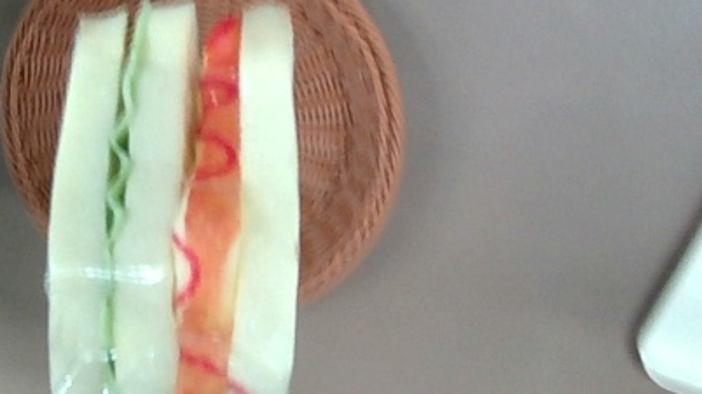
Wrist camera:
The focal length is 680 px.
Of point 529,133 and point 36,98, point 529,133 is lower.
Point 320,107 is 18 millimeters above the table.
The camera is 496 millimeters above the table.
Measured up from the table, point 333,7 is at 54 millimeters.
